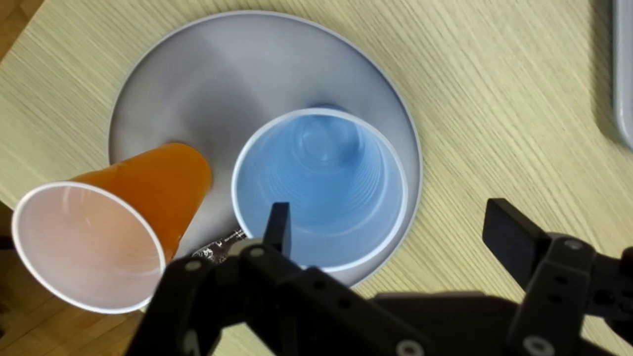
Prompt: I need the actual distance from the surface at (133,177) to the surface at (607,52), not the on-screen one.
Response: 0.341 metres.

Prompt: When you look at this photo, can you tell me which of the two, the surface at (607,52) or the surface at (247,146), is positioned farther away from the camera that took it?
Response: The surface at (607,52).

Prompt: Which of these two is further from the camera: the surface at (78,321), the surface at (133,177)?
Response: The surface at (78,321).

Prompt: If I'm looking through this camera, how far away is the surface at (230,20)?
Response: 0.262 metres.

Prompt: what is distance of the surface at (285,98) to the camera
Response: 0.289 metres.

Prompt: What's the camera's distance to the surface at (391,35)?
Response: 0.270 metres.

